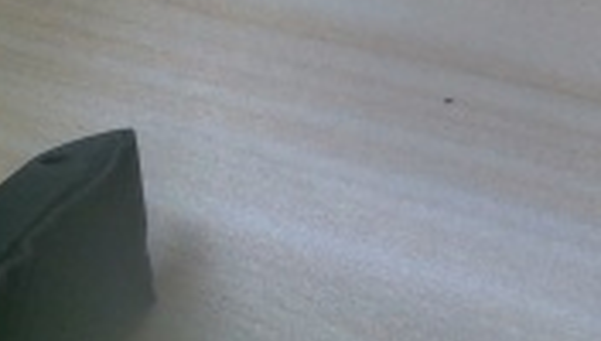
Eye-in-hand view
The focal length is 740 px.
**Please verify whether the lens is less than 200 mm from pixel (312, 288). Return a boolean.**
true

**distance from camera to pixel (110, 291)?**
86 mm

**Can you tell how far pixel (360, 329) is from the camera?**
102 mm

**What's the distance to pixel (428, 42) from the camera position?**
120 mm

